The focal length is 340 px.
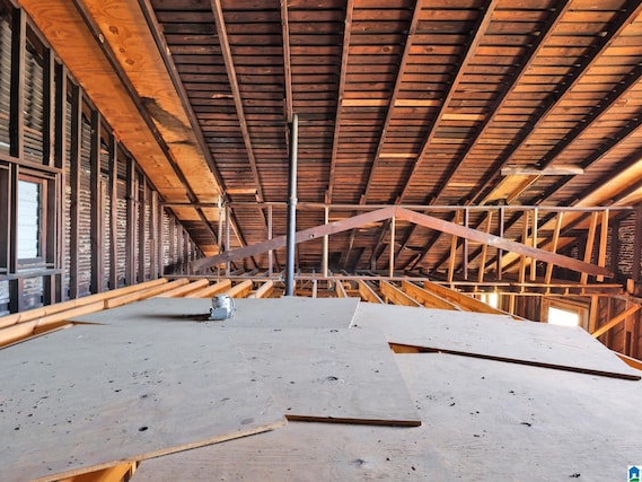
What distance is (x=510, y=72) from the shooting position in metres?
4.07

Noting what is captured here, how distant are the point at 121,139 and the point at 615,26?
5882 mm

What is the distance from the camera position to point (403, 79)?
414cm

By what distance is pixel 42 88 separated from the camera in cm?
359

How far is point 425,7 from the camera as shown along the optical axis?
338cm

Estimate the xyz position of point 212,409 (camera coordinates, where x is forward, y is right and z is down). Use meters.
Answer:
(1.24, -0.40, 0.61)

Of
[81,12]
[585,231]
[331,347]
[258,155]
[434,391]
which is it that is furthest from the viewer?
[585,231]

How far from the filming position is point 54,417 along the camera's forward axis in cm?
116

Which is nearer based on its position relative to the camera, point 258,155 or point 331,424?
point 331,424

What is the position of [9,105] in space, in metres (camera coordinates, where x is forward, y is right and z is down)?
(3.21, -3.01, -1.31)

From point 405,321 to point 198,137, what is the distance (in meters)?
3.69

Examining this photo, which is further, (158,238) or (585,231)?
(585,231)

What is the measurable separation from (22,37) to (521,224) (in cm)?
805

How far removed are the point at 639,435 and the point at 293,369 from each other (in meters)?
1.32

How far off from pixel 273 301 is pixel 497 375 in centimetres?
205

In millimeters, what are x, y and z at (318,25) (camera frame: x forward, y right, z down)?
(3520, -28, -2204)

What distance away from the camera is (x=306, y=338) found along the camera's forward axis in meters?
2.16

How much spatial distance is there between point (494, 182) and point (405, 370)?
203 inches

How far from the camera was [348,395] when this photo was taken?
1.39 m

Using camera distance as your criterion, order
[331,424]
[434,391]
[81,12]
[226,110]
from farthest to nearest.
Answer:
[226,110] → [81,12] → [434,391] → [331,424]

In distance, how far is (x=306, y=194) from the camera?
6346mm

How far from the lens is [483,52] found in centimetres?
380

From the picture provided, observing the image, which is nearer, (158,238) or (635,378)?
(635,378)
